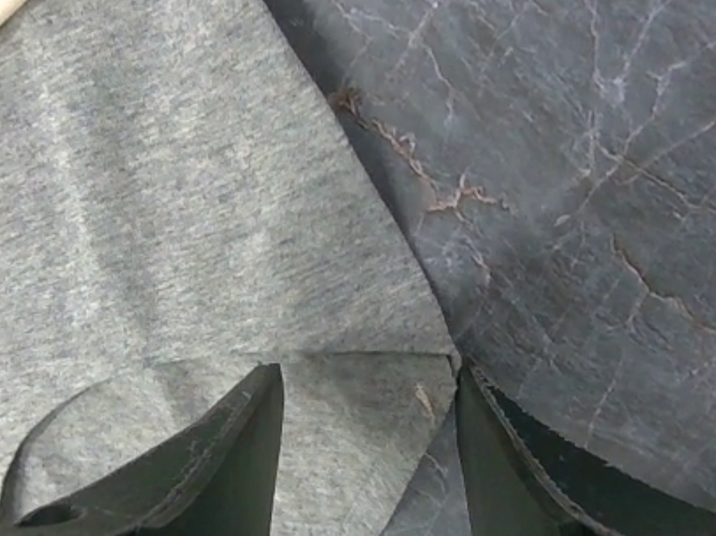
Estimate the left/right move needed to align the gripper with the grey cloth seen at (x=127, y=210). Left 54 mm.
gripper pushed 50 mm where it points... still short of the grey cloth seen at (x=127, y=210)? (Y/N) N.
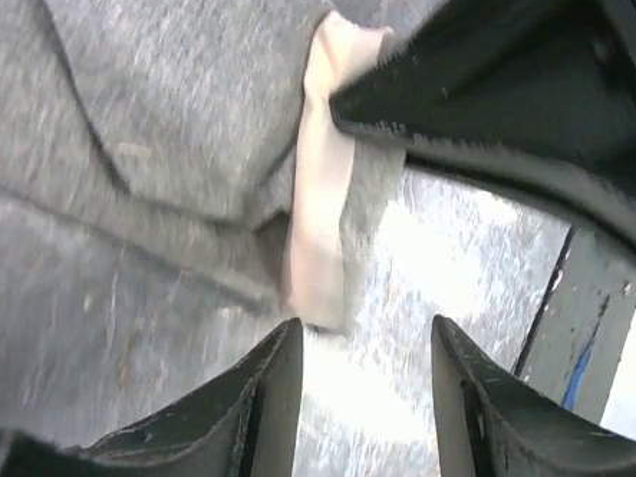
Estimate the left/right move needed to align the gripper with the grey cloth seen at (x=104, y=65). Left 63 mm.
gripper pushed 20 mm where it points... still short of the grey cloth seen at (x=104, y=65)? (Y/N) Y.
